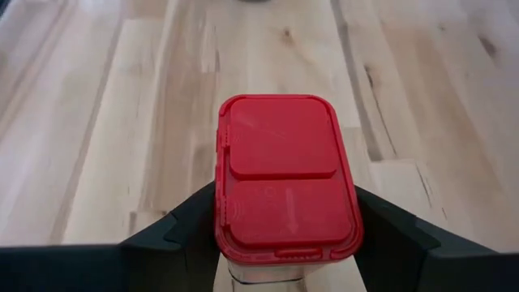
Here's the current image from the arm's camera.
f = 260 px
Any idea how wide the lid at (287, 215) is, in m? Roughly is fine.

Approx. 0.05m.

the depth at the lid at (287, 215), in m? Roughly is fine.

Approx. 0.08m.

